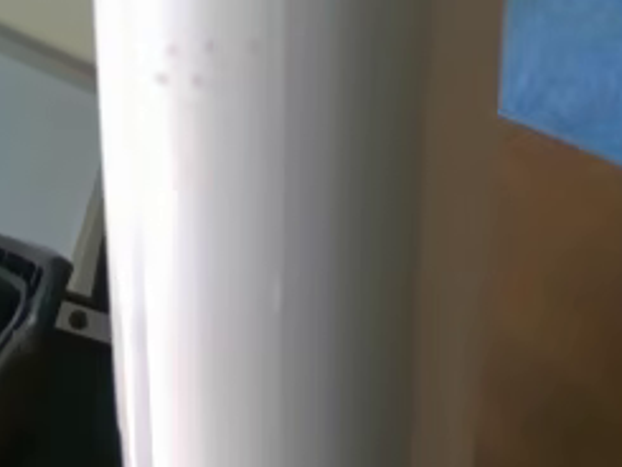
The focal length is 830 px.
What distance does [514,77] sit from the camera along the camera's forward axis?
0.567 metres

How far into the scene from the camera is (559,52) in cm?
52.6

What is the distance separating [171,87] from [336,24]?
11 millimetres

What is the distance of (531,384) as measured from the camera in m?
0.451

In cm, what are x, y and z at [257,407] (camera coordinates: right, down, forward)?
(-0.4, 1.2, 5.7)

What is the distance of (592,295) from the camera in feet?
1.418

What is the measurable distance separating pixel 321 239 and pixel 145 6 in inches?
0.74

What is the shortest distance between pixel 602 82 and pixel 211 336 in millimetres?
467

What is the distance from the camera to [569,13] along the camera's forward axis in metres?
0.531

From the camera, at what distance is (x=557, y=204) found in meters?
0.482

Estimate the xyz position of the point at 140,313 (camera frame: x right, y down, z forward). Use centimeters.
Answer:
(-1.2, 0.6, 5.9)

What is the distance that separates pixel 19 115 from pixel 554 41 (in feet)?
3.914

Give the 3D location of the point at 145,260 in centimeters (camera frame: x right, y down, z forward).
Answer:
(-1.2, 0.2, 5.8)

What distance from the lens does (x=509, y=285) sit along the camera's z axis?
1.633ft

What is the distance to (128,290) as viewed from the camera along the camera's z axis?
60mm

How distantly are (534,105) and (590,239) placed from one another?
12.0 centimetres

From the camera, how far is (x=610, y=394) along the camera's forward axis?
39.9 centimetres

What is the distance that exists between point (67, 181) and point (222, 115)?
1.533 meters
